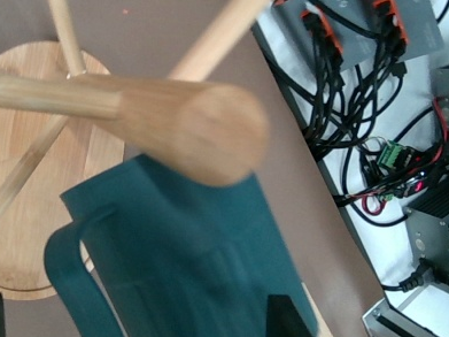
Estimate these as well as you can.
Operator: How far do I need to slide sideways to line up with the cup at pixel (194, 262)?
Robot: For the cup at pixel (194, 262): 0.8 inches right.
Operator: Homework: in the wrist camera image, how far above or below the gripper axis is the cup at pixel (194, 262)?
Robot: That's 1.0 inches up, gripper frame.
